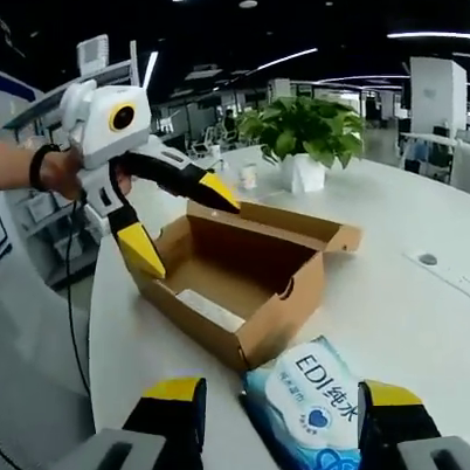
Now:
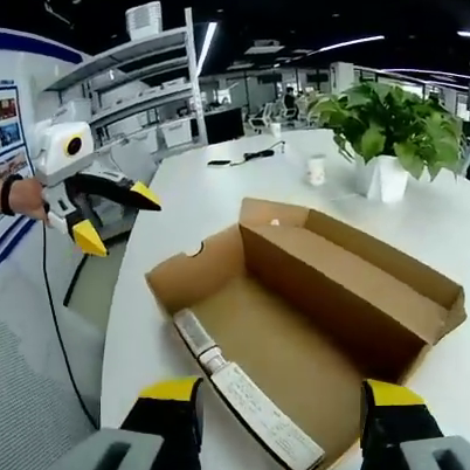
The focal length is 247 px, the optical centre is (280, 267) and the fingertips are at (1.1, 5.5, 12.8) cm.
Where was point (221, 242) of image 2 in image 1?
[175, 228]
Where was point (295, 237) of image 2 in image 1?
[228, 219]
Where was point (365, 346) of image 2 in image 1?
[280, 274]
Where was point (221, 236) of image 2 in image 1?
[175, 224]
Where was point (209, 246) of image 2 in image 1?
[167, 231]
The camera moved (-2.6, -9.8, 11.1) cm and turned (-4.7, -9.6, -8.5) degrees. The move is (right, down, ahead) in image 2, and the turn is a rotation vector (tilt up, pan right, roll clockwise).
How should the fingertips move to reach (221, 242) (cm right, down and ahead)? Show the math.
Match in image 1: (175, 228)
Lens distortion: too large to triangulate
Estimated depth ≈ 33.8 cm
Right of the camera ≈ -8.3 cm
Down from the camera ≈ -3.5 cm
From the fingertips = (right, down, depth) − fingertips = (-8.3, -3.5, 33.8) − (1.1, 5.5, 12.8) = (-9.4, -9.0, 21.0) cm
Between the fingers? no
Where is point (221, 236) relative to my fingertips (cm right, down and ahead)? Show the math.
Match in image 1: (175, 224)
Lens distortion: too large to triangulate
Estimated depth ≈ 33.5 cm
Right of the camera ≈ -8.2 cm
Down from the camera ≈ -4.3 cm
From the fingertips = (right, down, depth) − fingertips = (-8.2, -4.3, 33.5) − (1.1, 5.5, 12.8) = (-9.3, -9.8, 20.7) cm
Between the fingers? no
